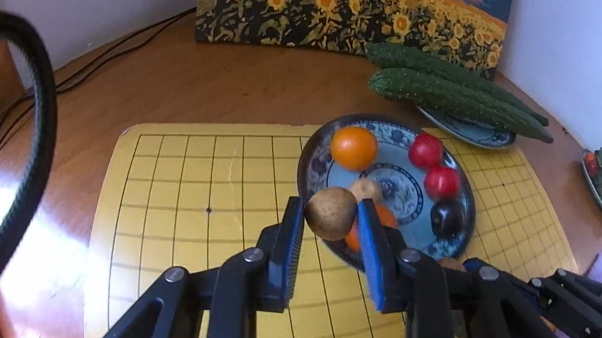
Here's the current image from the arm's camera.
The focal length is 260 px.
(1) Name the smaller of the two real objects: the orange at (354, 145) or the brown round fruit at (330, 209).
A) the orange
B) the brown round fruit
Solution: B)
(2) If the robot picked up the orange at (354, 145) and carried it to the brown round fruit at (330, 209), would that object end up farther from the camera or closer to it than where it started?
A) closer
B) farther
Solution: A)
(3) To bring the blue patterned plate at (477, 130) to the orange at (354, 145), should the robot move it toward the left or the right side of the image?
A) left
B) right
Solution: A)
